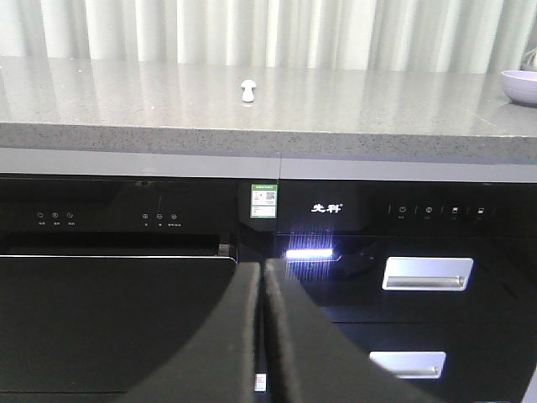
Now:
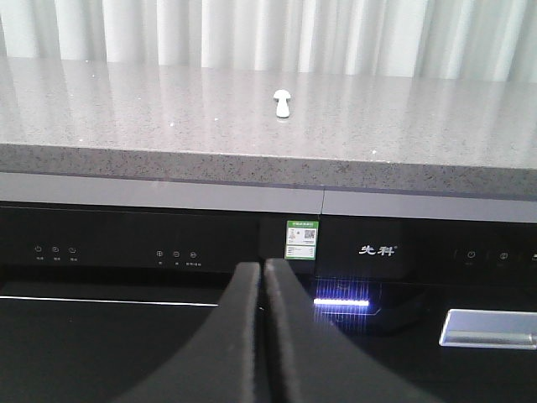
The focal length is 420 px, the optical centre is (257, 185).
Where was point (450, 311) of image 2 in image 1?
[389, 258]
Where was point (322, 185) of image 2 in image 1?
[278, 153]
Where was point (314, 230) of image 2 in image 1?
[274, 192]
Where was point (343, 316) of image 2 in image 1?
[301, 266]
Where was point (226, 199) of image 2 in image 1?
[200, 167]
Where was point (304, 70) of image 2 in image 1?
[271, 65]
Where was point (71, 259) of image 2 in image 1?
[69, 223]
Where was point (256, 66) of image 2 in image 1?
[227, 62]
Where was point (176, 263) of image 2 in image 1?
[159, 224]
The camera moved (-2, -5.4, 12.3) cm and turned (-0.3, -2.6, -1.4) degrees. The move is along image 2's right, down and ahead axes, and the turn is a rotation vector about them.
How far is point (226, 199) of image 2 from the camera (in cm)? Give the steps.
Same point in image 1: (200, 167)
Lens distortion: small
Corrected for the turn = (200, 167) rotated by (0.3, 2.6, 1.4) degrees = (220, 164)
Shift in y = 164 - 199 = -35 px
Pixels from centre = 164 - 185 = -21 px
Depth = (focal length · move down - pixels from centre · move ahead) / shift = (420 · (-5.4) - (-21) · 12.3) / (-35) = (-2268 - (-258.3)) / (-35) = -2009.7 / (-35) = 57.4 cm
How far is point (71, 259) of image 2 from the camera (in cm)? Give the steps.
Same point in image 1: (69, 223)
Lens distortion: small
Corrected for the turn = (69, 223) rotated by (0.3, 2.6, 1.4) degrees = (91, 216)
Shift in y = 216 - 259 = -43 px
Pixels from centre = 216 - 185 = 31 px
Depth = (focal length · move down - pixels from centre · move ahead) / shift = (420 · (-5.4) - 31 · 12.3) / (-43) = (-2268 - 381.3) / (-43) = -2649.3 / (-43) = 61.6 cm
